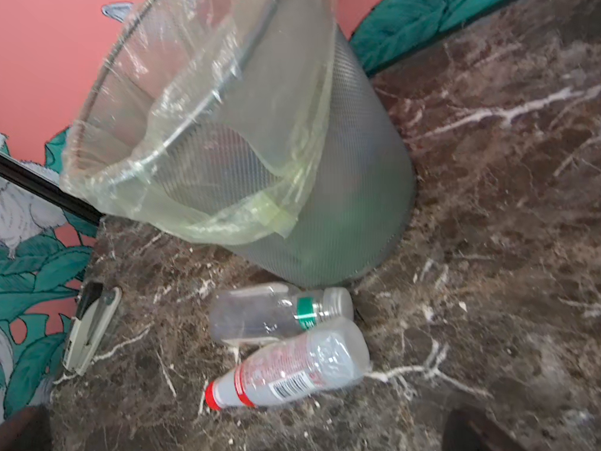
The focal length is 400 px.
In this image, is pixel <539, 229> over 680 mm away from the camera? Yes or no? no
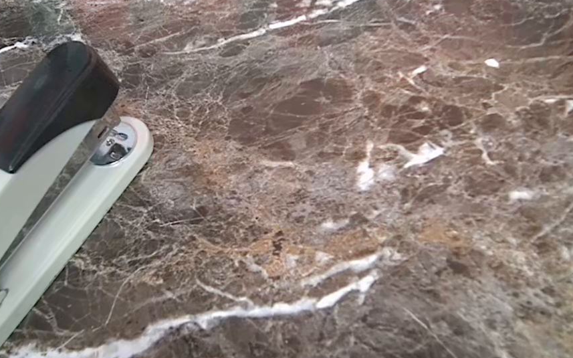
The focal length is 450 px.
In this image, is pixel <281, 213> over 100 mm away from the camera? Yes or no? yes
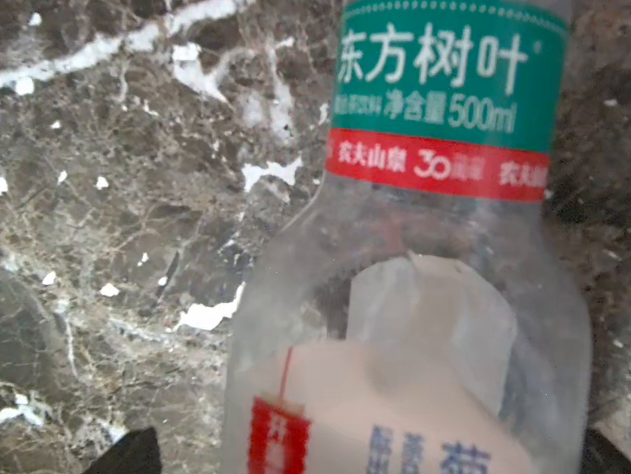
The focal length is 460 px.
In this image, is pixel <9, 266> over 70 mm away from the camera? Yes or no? yes
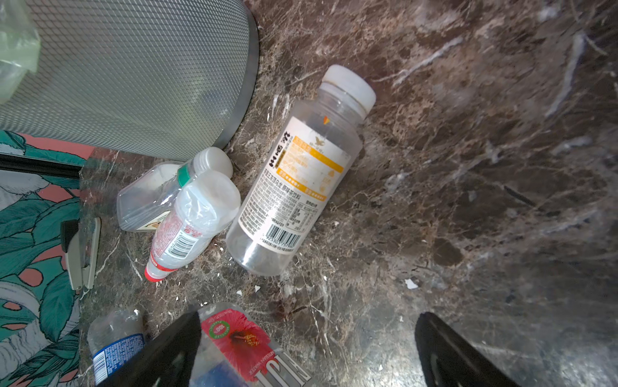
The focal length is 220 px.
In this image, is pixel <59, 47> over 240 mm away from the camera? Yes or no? no
